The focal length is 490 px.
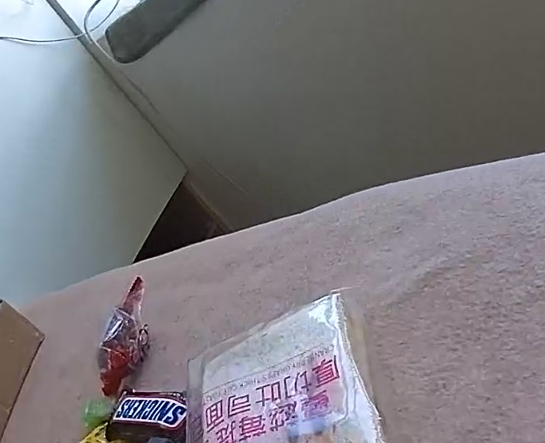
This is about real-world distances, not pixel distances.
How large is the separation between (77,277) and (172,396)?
52.6cm

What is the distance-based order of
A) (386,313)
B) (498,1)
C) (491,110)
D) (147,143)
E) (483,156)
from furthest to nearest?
(147,143), (483,156), (491,110), (498,1), (386,313)

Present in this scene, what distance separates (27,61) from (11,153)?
0.163m

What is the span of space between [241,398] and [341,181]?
653 mm

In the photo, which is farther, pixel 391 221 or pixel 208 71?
pixel 208 71

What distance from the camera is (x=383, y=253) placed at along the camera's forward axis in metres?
0.258

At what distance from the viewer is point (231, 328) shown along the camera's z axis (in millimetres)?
296

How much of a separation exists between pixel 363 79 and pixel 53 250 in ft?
1.689

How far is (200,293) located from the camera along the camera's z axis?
1.132ft

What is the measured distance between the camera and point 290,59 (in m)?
0.699

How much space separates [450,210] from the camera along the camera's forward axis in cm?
24.8

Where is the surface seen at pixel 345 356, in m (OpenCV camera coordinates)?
(0.028, 0.051, 0.182)

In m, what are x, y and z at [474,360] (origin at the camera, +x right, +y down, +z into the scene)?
(0.081, 0.055, 0.180)

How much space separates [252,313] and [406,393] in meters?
0.126

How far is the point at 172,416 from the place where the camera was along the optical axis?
0.249 m

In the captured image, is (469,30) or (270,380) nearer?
(270,380)

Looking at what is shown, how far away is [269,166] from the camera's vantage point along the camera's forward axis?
846 millimetres

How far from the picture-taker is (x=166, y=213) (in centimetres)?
95.8

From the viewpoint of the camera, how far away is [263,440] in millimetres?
164

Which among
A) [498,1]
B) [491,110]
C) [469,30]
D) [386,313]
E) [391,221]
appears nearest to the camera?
[386,313]

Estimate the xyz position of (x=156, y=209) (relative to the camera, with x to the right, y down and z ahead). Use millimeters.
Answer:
(-210, -26, 879)

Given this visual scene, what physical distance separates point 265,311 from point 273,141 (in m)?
0.554

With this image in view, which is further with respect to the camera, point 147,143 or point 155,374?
point 147,143
